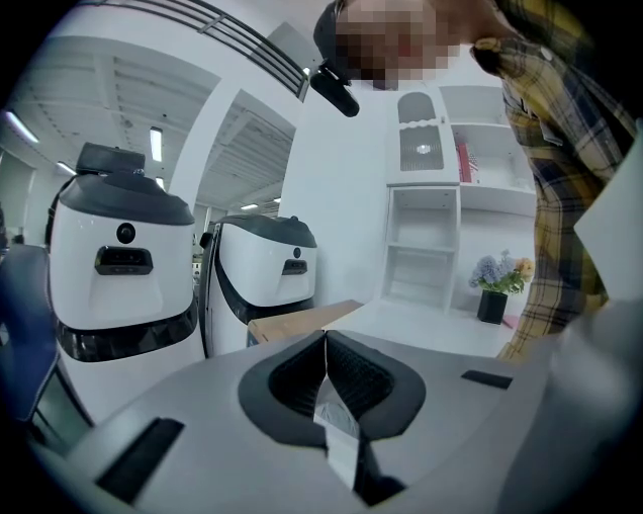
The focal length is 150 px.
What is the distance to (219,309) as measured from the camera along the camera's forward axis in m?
0.594

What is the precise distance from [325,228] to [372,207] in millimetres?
374

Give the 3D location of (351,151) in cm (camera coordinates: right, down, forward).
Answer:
(22.2, -79.2, 99.8)

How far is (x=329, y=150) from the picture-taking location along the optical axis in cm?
113.8

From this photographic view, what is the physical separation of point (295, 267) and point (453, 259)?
660 millimetres

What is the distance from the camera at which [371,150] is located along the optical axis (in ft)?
2.938

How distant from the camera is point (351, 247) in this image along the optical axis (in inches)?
37.79

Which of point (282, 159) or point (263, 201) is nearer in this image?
point (282, 159)

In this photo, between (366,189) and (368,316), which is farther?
(366,189)

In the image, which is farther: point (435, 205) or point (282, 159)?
point (282, 159)

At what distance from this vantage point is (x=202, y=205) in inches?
205.42

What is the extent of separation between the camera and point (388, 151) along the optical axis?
0.588 metres

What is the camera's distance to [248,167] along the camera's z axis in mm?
2922

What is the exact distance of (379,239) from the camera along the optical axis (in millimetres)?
843

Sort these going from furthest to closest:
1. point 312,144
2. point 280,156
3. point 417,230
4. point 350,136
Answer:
point 280,156, point 312,144, point 350,136, point 417,230

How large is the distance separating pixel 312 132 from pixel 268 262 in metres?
1.465

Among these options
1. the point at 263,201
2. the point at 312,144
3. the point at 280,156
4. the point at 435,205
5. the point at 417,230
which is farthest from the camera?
the point at 263,201

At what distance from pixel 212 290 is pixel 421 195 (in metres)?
1.054

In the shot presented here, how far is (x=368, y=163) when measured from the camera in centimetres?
90.8

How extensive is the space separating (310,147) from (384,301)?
1.473m

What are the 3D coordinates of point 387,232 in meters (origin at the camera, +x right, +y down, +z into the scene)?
(0.272, -0.102, 0.594)

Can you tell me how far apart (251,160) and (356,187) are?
279.3cm

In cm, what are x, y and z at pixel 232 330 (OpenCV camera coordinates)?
(-38.7, 31.8, 56.9)
